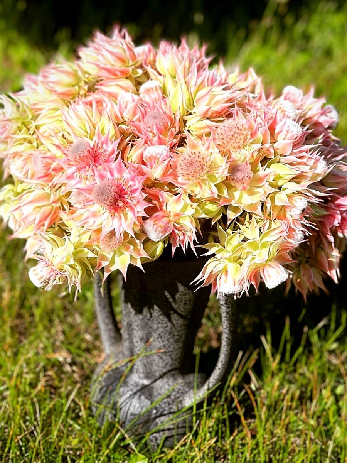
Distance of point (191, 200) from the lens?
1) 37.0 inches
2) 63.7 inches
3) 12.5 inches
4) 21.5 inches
4) 21.5 inches
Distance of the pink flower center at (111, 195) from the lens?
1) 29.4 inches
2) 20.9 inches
2) 20.9 inches
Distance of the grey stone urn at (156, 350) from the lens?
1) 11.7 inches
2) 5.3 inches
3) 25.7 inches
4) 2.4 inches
3) 25.7 inches
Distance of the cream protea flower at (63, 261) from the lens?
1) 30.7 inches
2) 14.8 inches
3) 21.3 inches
3) 21.3 inches
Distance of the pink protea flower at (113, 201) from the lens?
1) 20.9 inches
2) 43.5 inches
1) 20.9 inches
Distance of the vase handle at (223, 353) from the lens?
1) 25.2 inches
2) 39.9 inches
1) 25.2 inches
